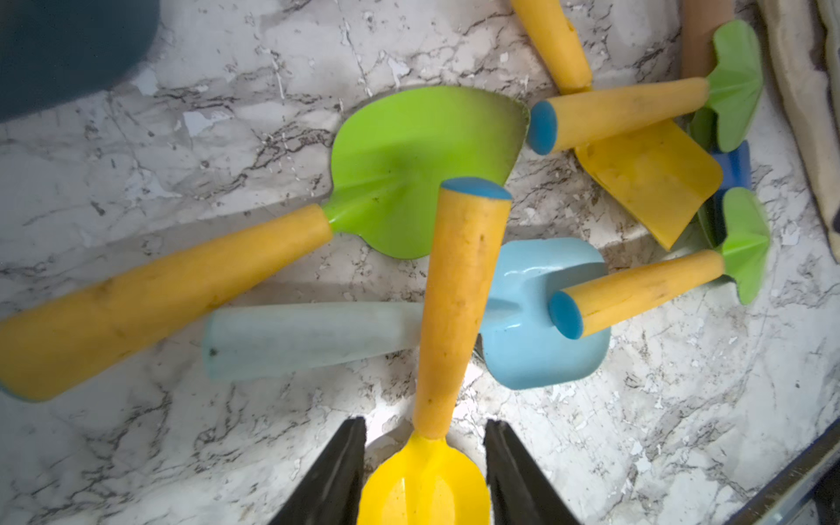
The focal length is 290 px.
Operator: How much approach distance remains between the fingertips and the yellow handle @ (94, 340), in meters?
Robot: 0.010
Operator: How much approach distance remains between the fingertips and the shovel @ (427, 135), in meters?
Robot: 0.096
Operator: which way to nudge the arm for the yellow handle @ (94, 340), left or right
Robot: left
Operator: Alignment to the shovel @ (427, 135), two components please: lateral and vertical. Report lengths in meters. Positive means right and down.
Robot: (0.002, -0.077)
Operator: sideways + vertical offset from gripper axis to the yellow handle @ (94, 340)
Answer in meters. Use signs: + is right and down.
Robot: (-0.102, -0.028)
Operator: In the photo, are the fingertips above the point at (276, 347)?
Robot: no
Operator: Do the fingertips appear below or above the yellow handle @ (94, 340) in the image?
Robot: below
